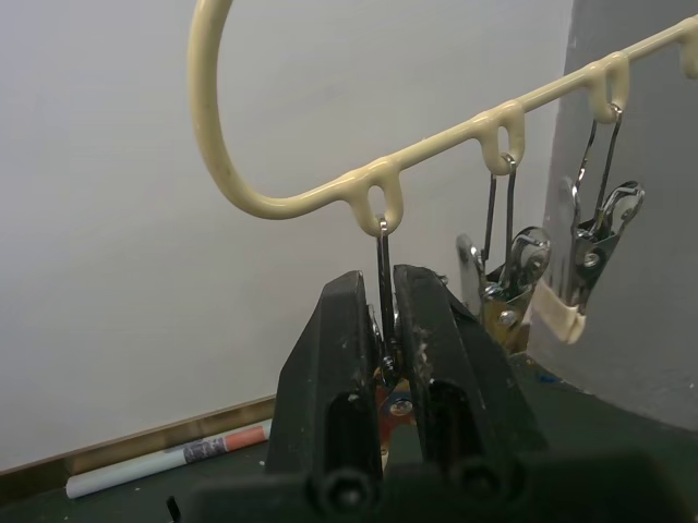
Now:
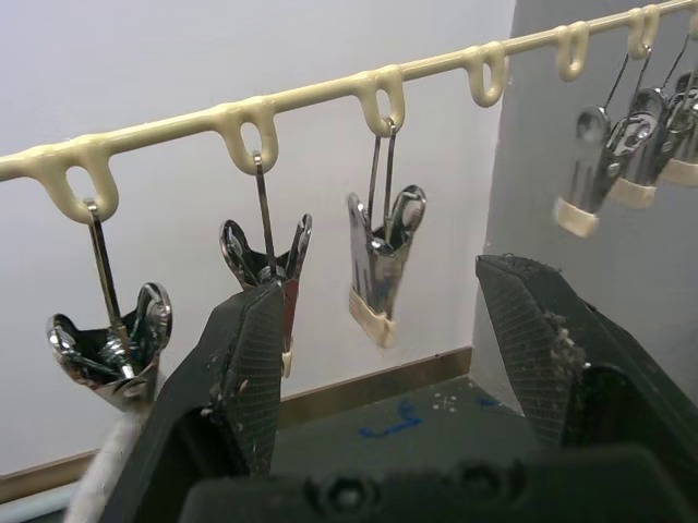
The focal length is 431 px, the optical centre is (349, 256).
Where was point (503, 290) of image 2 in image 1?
on the gripper
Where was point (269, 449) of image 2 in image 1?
on the gripper
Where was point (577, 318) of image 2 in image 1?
on the gripper
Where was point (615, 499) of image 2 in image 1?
on the gripper
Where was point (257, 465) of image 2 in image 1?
on the gripper
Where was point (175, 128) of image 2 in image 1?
moved
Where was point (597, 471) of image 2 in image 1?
on the gripper
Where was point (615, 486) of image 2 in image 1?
on the gripper
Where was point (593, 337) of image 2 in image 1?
on the gripper
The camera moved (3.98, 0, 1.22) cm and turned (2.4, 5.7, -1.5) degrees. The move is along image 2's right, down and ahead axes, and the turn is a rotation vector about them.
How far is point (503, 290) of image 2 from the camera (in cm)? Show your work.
Match in image 1: it moves with the camera, so can't triangulate
Depth: about 9.0 cm
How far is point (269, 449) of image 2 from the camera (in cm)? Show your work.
Match in image 1: it moves with the camera, so can't triangulate
Depth: about 8.1 cm
